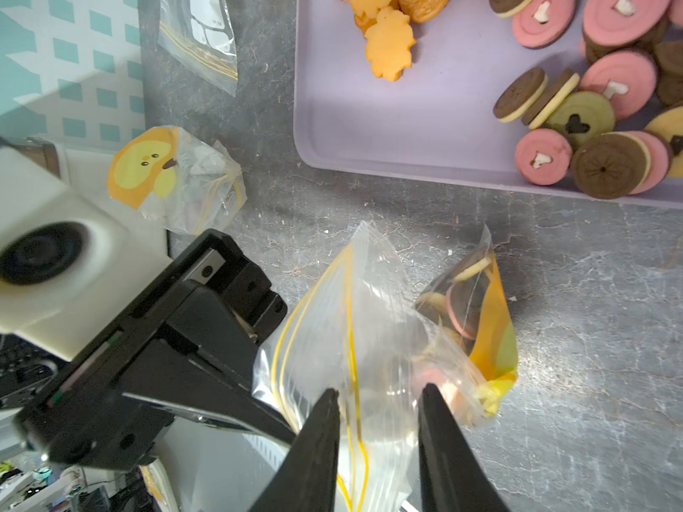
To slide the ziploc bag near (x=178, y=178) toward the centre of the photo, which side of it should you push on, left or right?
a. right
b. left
b
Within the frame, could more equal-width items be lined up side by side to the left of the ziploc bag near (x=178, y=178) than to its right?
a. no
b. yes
a
